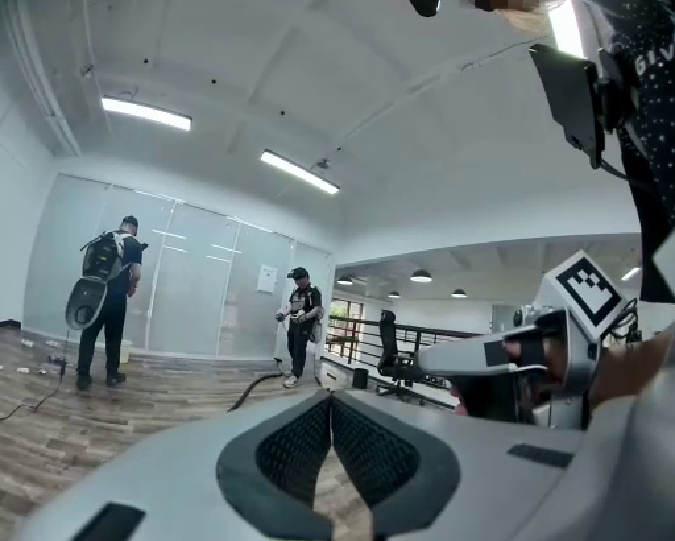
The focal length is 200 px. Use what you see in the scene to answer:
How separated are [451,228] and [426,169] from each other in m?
1.320

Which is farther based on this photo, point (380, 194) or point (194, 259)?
point (380, 194)

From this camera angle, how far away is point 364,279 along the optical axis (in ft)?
18.223

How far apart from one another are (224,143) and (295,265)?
2.733 metres

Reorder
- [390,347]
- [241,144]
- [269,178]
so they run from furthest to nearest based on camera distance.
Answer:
[269,178], [241,144], [390,347]

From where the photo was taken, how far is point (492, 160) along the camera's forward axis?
2.422 m

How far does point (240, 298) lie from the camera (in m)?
3.252

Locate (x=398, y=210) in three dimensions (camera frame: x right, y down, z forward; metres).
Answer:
(1.154, -1.142, 3.637)

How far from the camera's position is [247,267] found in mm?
3382

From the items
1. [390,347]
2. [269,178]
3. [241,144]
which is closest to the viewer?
[390,347]

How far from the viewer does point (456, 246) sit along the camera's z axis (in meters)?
2.683

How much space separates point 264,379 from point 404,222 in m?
3.455

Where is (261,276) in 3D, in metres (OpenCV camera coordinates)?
(-1.409, 0.097, 3.540)

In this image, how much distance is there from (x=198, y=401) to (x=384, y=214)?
4132 mm

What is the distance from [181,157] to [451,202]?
14.967ft

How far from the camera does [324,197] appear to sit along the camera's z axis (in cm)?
453.6

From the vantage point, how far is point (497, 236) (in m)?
2.251

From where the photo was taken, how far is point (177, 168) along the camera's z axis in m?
2.659

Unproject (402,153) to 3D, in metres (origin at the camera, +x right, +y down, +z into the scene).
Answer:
(1.149, -2.070, 3.209)

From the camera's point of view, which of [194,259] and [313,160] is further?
[313,160]

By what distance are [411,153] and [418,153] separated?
0.117 metres

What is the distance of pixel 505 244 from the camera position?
2.241 meters

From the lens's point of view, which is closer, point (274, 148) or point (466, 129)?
point (466, 129)
